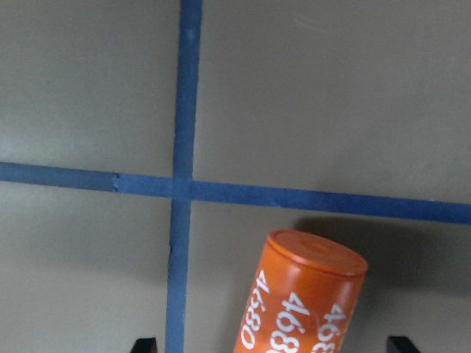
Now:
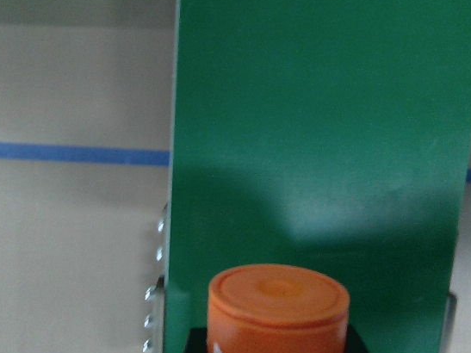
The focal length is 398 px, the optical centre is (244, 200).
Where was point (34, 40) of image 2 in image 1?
out of view
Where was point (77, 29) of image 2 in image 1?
out of view
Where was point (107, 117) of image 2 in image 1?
out of view
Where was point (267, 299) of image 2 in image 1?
moved
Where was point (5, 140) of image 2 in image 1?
out of view
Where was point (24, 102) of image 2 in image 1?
out of view
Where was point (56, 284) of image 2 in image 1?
out of view
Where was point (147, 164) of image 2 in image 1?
out of view
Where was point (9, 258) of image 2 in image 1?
out of view
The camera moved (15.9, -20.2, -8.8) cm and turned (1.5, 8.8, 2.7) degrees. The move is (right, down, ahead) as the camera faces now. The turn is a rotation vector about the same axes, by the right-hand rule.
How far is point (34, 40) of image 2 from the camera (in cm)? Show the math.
Match in image 1: out of view, so can't triangulate
Depth ≈ 24.0 cm
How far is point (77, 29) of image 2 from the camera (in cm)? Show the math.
Match in image 1: out of view, so can't triangulate
Depth ≈ 24.1 cm
